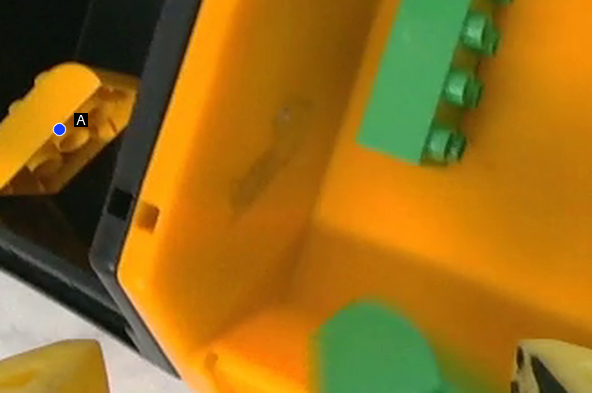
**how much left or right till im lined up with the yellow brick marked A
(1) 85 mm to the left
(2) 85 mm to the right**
(1) 85 mm to the left

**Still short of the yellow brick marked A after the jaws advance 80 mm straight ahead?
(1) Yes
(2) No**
(1) Yes

